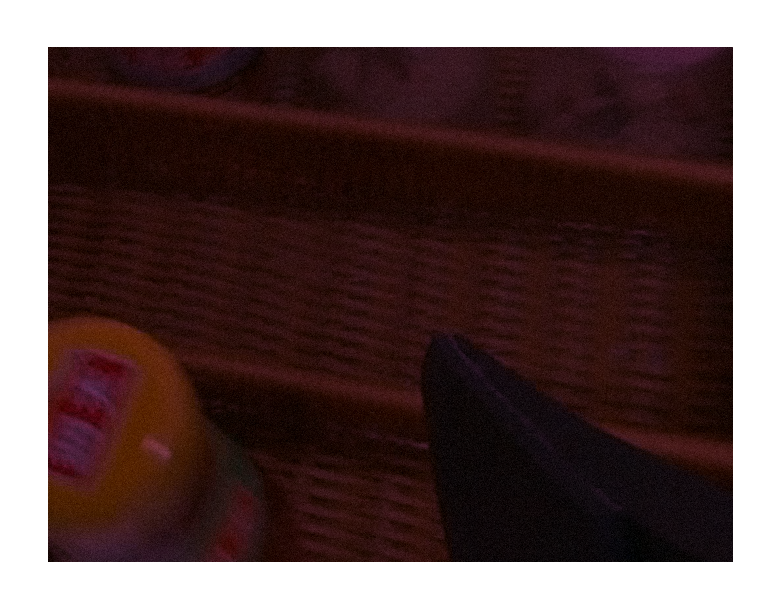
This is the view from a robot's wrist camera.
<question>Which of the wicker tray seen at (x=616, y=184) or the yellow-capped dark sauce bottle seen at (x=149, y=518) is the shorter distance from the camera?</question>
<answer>The yellow-capped dark sauce bottle is nearer.</answer>
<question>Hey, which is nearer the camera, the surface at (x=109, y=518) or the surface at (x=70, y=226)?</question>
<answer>Should be the surface at (x=109, y=518).</answer>
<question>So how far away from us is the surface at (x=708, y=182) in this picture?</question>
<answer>I'd say 31.8 cm.</answer>
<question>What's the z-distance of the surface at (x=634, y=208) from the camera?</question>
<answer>Approximately 34.0 cm.</answer>
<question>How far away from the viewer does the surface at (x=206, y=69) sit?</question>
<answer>The surface at (x=206, y=69) sits about 33.7 cm away.</answer>
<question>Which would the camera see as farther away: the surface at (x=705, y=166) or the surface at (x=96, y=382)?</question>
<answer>It would be the surface at (x=705, y=166).</answer>
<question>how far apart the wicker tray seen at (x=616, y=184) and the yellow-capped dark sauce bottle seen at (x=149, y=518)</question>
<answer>That's roughly 21.6 cm.</answer>
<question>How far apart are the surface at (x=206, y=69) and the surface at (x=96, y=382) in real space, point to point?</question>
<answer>Best guess: 21.1 cm.</answer>
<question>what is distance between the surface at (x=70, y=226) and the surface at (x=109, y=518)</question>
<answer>My estimate is 24.6 cm.</answer>
